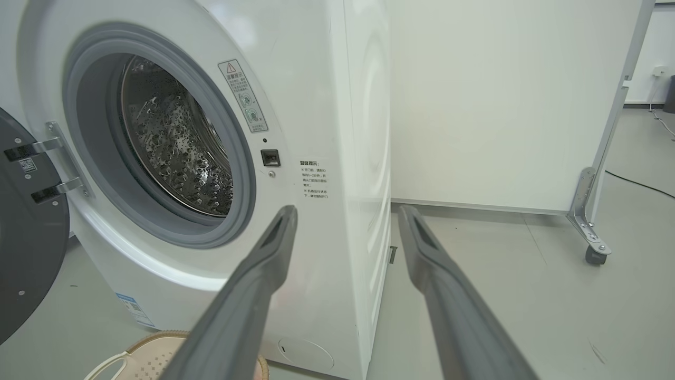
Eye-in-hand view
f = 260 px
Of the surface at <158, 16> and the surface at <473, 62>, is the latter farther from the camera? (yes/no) Yes.
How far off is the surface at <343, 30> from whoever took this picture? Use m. Around 0.250 m.
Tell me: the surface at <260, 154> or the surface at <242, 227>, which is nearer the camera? The surface at <260, 154>.
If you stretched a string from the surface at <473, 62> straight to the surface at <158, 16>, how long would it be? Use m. Around 0.729 m.
